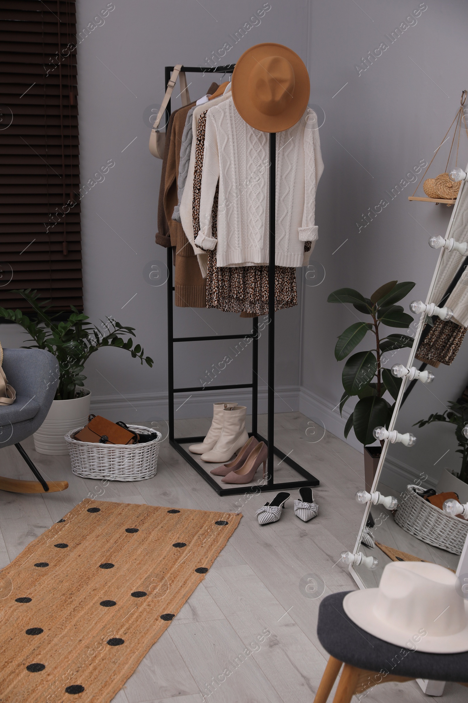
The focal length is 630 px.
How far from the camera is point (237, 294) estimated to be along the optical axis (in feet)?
8.68

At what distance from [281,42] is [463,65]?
156 centimetres

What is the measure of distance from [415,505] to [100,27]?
289 centimetres

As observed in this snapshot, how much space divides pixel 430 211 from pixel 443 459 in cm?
128

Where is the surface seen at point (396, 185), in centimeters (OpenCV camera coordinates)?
(72, -74, 278)

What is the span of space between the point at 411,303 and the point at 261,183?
1.16m

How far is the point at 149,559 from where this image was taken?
211 cm

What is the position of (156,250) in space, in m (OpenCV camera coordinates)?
(-0.43, -0.57, 3.52)

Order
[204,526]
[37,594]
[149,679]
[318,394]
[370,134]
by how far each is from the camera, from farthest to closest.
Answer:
[318,394]
[370,134]
[204,526]
[37,594]
[149,679]

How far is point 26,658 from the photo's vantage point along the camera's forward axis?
5.16 ft

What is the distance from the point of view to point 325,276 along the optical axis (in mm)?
3496

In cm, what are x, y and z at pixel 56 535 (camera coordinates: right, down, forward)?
(-64, 66, 225)

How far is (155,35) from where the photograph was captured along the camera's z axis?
11.0 ft

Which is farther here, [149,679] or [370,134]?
[370,134]

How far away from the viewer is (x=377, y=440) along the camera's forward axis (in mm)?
2488

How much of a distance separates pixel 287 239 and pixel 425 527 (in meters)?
1.38

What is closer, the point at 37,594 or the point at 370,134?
the point at 37,594

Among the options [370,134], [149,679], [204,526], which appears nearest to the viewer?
[149,679]

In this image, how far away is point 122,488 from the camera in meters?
2.71

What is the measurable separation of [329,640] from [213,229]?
70.7 inches

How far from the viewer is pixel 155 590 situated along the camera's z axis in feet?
6.29

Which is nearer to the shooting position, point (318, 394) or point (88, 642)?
point (88, 642)

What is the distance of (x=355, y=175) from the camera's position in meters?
3.12
